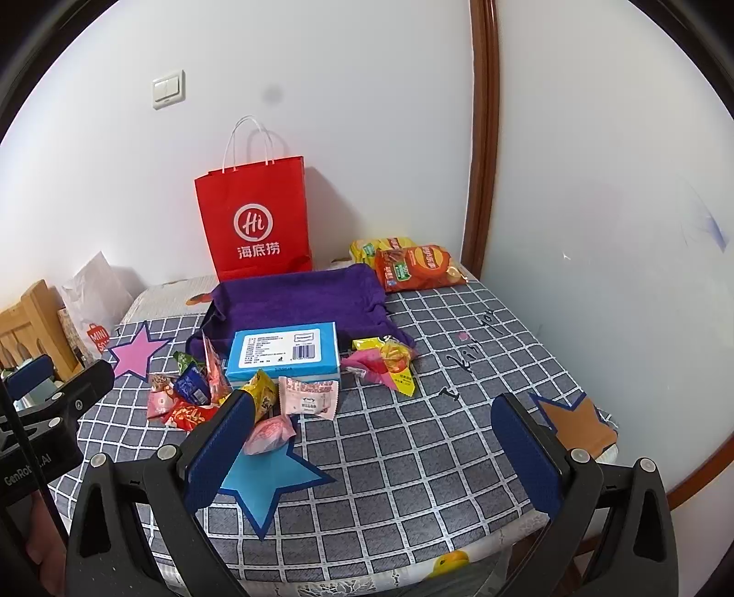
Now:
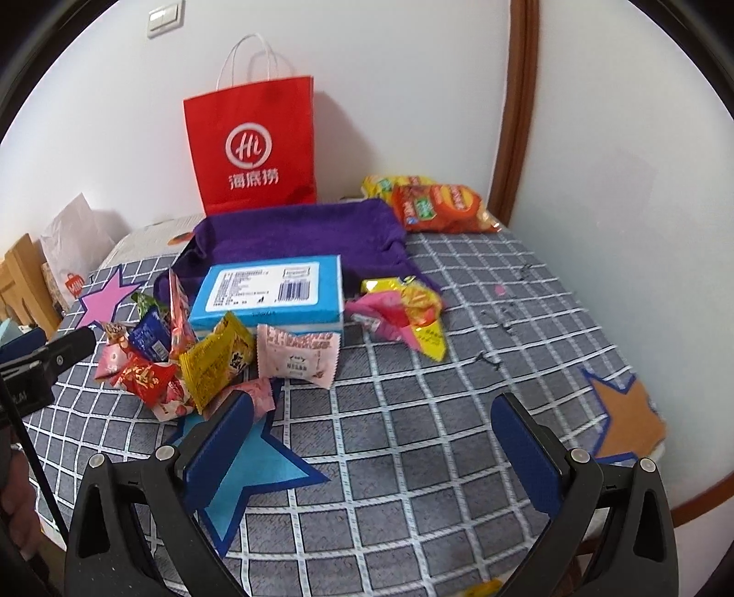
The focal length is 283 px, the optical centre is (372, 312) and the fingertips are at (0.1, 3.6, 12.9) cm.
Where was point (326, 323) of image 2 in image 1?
[328, 374]
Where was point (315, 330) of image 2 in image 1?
[321, 379]
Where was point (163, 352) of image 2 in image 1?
[203, 397]
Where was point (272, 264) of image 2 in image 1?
[284, 331]
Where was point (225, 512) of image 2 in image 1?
[263, 507]
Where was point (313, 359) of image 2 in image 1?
[320, 399]
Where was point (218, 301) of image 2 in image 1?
[248, 360]
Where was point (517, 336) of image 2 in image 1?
[474, 373]
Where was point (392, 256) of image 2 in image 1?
[375, 316]
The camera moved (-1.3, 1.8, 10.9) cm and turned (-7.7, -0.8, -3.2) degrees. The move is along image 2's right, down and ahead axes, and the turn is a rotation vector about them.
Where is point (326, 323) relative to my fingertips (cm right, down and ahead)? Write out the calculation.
Match in image 1: (328, 374)
Lens distortion: too large to triangulate
Depth ≈ 25.8 cm
Right of the camera = (x - centre x) * depth / focal length = (326 - 372) * 25.8 / 283 = -4.2 cm
Down from the camera = (y - centre y) * depth / focal length = (323 - 312) * 25.8 / 283 = 1.0 cm
From the fingertips = (right, down, depth) - fingertips = (-4.2, 1.0, 25.8) - (0.1, 3.6, 12.9) = (-4.3, -2.6, 12.9) cm
Would closing now pinch that exact spot? no
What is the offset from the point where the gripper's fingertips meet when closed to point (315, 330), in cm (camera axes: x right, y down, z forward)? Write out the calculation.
Match in image 1: (321, 379)
Lens distortion: small
With the camera's turn undone = (321, 379) rotated by (7.7, 0.8, 3.2) degrees = (324, 337)
Parallax in x = 324 - 315 = 9 px, too small to triangulate
Depth ≈ 26.3 cm
Right of the camera = (x - centre x) * depth / focal length = (315 - 372) * 26.3 / 283 = -5.3 cm
Down from the camera = (y - centre y) * depth / focal length = (330 - 312) * 26.3 / 283 = 1.7 cm
From the fingertips = (right, down, depth) - fingertips = (-5.3, 1.7, 26.3) - (0.1, 3.6, 12.9) = (-5.4, -1.9, 13.4) cm
Would closing now pinch that exact spot? no
